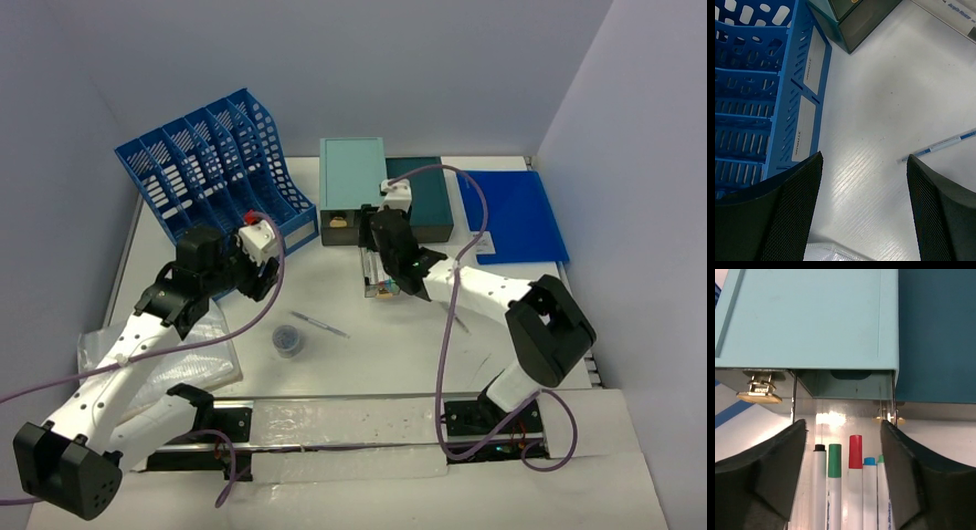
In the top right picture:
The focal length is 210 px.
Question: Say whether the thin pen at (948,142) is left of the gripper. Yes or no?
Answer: no

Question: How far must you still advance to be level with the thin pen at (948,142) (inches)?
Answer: 4.4

